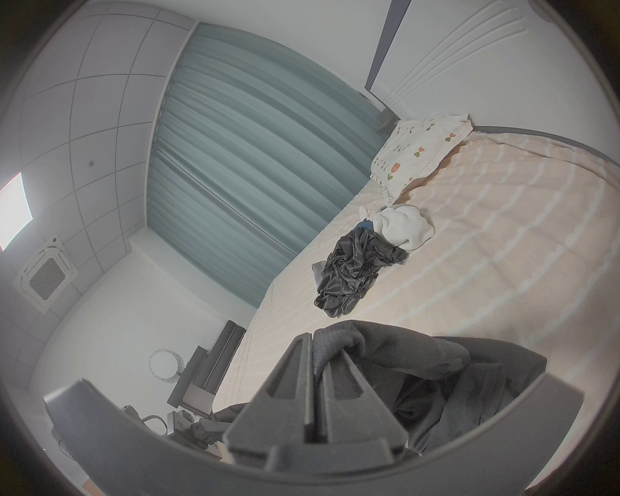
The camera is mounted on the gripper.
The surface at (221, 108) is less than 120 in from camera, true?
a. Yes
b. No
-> a
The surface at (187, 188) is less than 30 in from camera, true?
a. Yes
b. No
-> b
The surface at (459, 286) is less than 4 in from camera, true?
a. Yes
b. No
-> b
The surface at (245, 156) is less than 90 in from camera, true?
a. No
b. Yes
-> b
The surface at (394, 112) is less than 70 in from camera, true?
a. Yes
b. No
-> a
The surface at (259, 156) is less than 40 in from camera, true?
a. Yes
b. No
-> b
